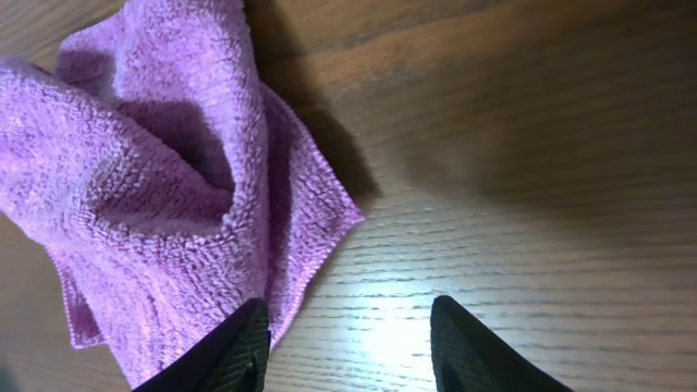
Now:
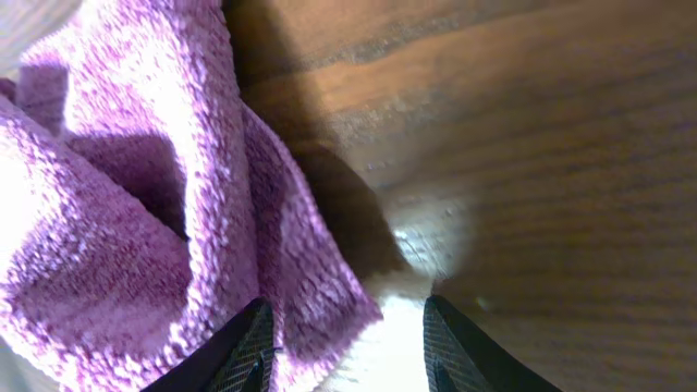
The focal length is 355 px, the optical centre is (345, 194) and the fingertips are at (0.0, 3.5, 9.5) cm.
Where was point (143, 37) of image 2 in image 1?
[191, 26]
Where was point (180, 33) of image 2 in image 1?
[221, 24]
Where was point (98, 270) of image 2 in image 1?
[152, 195]
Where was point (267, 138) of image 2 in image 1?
[277, 103]
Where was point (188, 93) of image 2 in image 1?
[229, 64]
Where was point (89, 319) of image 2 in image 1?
[154, 223]
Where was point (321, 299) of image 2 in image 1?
[321, 204]
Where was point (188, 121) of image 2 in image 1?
[228, 85]
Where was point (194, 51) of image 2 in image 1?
[231, 36]
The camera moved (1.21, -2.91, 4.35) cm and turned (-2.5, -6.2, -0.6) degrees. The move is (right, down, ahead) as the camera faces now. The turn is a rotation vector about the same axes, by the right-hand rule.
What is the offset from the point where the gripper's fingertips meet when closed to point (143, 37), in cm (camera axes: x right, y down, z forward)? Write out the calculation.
Same point in image 1: (191, 26)
Lens distortion: small
Corrected for the turn = (191, 26) rotated by (2.5, 6.2, 0.6) degrees = (234, 12)
Shift in x = 234 - 143 = 91 px
Pixels from centre = 234 - 345 = -111 px
Depth = (focal length × move right - pixels from centre × move ahead) / shift = (355 × 1.21 - (-111) × 4.35) / 91 = (429.55 - (-482.85)) / 91 = 912.4 / 91 = 10.0 cm
Right of the camera = (x - centre x) × depth / focal length = (143 - 345) × 10.0 / 355 = -5.7 cm
Down from the camera = (y - centre y) × depth / focal length = (37 - 194) × 10.0 / 355 = -4.4 cm
Offset = (right, down, depth) - fingertips = (-5.7, -4.4, 10.0) - (0.0, 3.5, 9.5) = (-5.7, -7.9, 0.5) cm
Would the fingertips close on that exact spot? no
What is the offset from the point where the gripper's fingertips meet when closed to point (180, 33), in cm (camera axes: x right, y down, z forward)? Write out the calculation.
Same point in image 1: (221, 24)
Lens distortion: small
Corrected for the turn = (221, 24) rotated by (2.5, 6.2, 0.6) degrees = (262, 9)
Shift in x = 262 - 180 = 82 px
Pixels from centre = 262 - 345 = -83 px
Depth = (focal length × move right - pixels from centre × move ahead) / shift = (355 × 1.21 - (-83) × 4.35) / 82 = (429.55 - (-361.05)) / 82 = 790.6 / 82 = 9.6 cm
Right of the camera = (x - centre x) × depth / focal length = (180 - 345) × 9.6 / 355 = -4.5 cm
Down from the camera = (y - centre y) × depth / focal length = (33 - 194) × 9.6 / 355 = -4.4 cm
Offset = (right, down, depth) - fingertips = (-4.5, -4.4, 9.6) - (0.0, 3.5, 9.5) = (-4.5, -7.9, 0.1) cm
Would the fingertips close on that exact spot? no
